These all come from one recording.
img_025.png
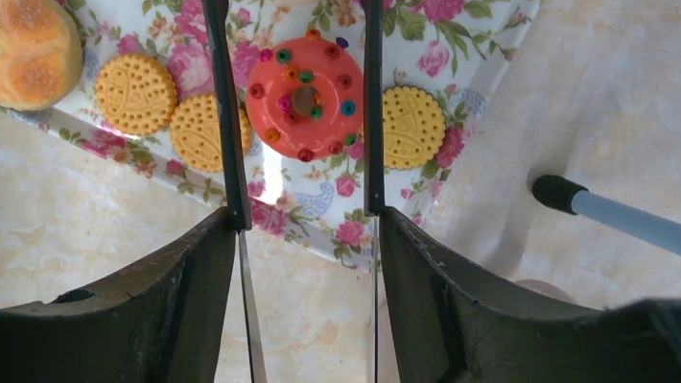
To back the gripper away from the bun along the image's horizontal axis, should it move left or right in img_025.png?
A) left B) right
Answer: B)
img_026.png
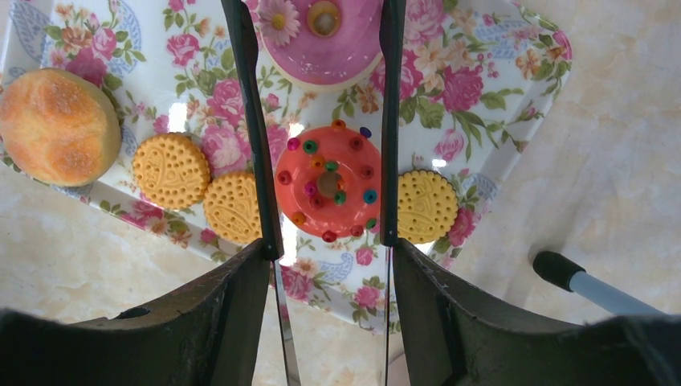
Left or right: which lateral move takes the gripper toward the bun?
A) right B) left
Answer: B)
